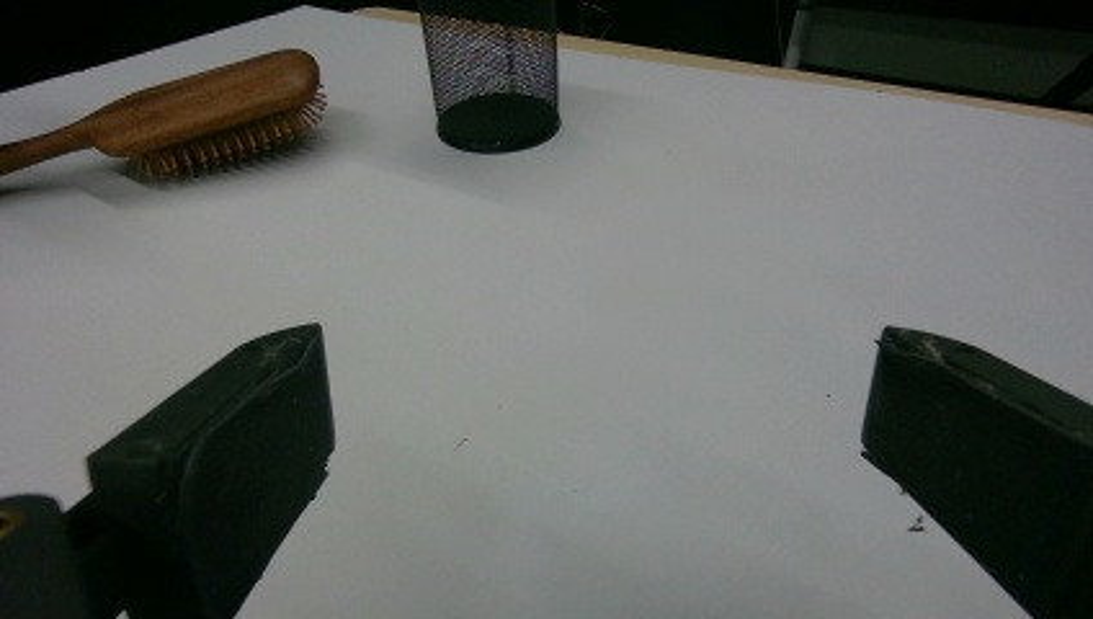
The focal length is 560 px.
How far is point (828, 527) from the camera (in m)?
0.165
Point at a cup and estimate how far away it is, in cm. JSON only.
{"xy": [491, 37], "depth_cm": 30.5}
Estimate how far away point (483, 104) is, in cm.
33.0
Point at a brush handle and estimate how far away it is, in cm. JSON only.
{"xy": [29, 150], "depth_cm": 31.8}
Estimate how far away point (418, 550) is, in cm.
16.4
